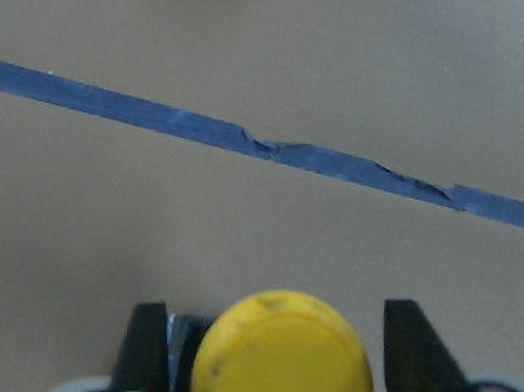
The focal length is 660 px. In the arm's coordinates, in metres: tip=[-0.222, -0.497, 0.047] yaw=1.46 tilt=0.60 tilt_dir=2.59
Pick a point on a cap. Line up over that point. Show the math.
Cap: pixel (283, 368)
Where the gripper would land: (274, 338)
Offset right in the image ≈ -0.005 m
Offset up in the image ≈ -0.008 m
Image right, in the arm's axes = (cos(yaw), sin(yaw)) = (cos(1.46), sin(1.46)) = (0.111, 0.994)
Image up, in the arm's axes = (-sin(yaw), cos(yaw)) = (-0.994, 0.111)
Move = offset right × image right + offset up × image up = -0.005 × (0.111, 0.994) + (-0.008) × (-0.994, 0.111) = (0.007, -0.006) m
New position = tip + move = (-0.222, -0.497) + (0.007, -0.006) = (-0.215, -0.503) m
Distance to move = √(0.007² + (-0.006)²) = 0.009 m
Already lined up (within 0.02 m)? 0.009 < 0.02, so yes
